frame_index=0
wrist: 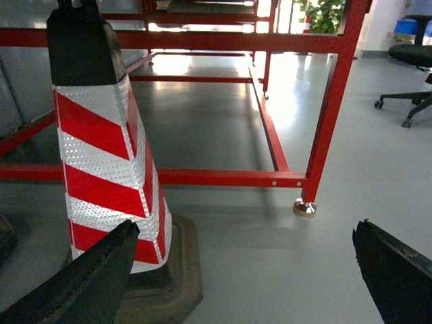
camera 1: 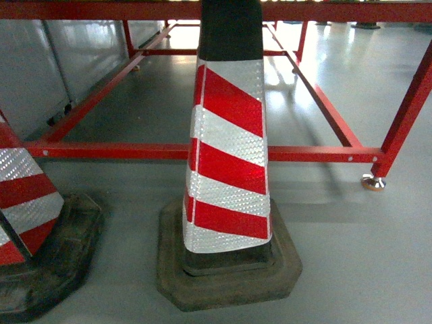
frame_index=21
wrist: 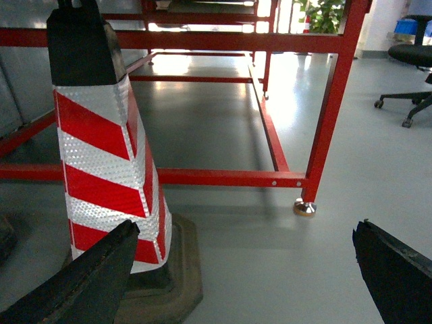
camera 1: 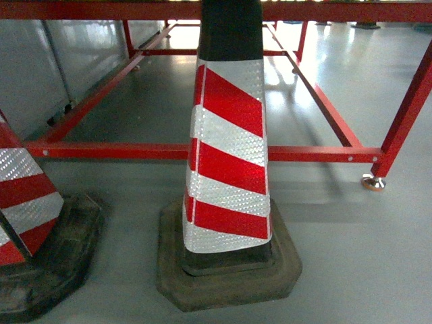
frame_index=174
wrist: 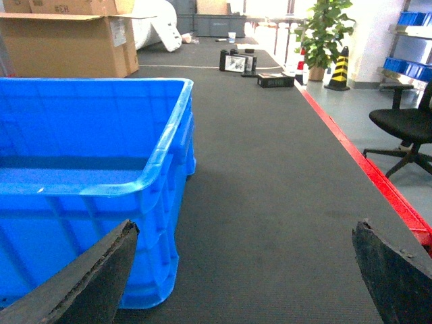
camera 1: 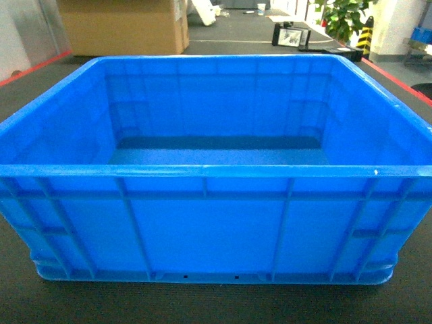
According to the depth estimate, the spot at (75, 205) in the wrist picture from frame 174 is 21.7 cm from the camera.
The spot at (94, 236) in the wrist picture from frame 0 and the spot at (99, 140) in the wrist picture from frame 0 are 21.4 cm apart.
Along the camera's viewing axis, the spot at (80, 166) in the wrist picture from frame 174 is 52.4 cm out.
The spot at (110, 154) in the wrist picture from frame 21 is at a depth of 49.5 cm.
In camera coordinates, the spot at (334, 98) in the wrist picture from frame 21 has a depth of 73.0 cm.
